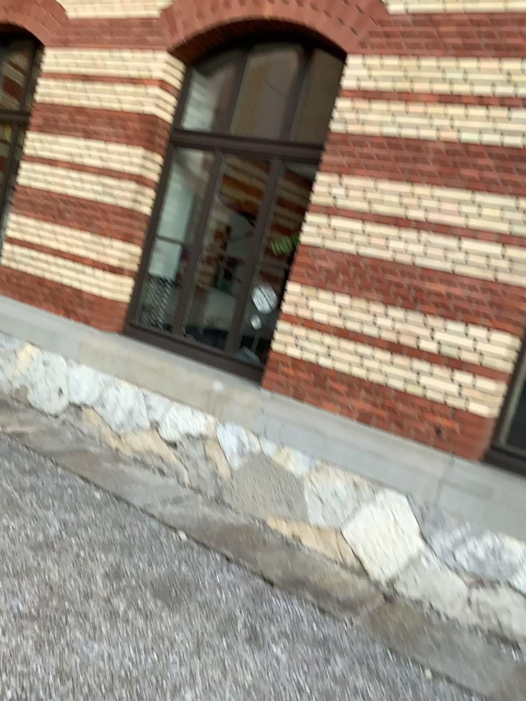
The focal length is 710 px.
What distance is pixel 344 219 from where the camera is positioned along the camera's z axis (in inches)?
191

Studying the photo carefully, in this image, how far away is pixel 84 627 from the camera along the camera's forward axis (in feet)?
10.3

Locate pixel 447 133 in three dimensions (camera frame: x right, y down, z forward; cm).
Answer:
(115, -135, 447)

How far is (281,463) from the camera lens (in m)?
4.76

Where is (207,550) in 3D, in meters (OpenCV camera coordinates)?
(-0.35, 1.26, 4.43)

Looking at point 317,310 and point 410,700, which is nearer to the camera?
point 410,700

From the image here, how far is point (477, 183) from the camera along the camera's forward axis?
4.33 metres

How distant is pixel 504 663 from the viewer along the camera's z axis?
380cm

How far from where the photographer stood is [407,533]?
4.28 metres

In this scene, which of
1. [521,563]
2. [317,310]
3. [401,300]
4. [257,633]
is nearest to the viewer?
[257,633]

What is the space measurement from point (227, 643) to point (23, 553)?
1189mm

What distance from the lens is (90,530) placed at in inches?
167

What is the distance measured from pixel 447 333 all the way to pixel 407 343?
0.85ft

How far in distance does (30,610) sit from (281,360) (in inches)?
96.3

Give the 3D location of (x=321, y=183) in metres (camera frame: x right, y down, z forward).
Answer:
(0.41, -1.17, 5.00)

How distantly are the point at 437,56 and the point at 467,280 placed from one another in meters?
1.46

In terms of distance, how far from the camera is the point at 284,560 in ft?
14.7

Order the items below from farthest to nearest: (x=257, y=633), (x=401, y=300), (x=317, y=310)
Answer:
(x=317, y=310) → (x=401, y=300) → (x=257, y=633)

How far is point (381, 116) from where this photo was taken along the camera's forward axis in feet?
15.6

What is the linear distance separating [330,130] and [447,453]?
2.35 metres

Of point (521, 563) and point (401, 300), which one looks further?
point (401, 300)

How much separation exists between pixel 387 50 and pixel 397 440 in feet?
8.41

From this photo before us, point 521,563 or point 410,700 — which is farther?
point 521,563
